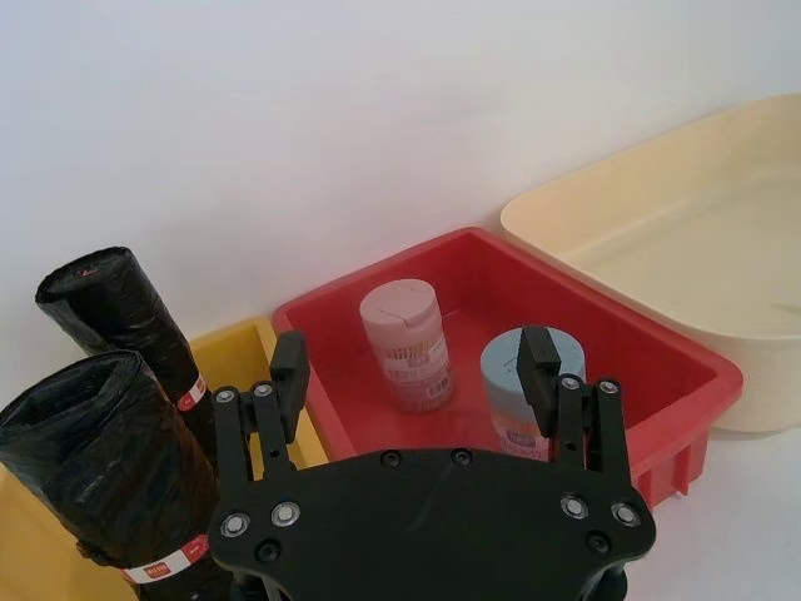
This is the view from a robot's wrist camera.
Length of the pink-lid jar at pixel 402,318 (longest side)? -> around 3.6 inches
I'm about to grab the pink-lid jar at pixel 402,318. How wide is it? -> 1.8 inches wide.
need distance the pink-lid jar at pixel 402,318 to the garbage bag at pixel 95,441 -> Straight line: 7.1 inches.
Can you see whether the garbage bag at pixel 95,441 or the pink-lid jar at pixel 402,318 is farther from the camera? -> the pink-lid jar
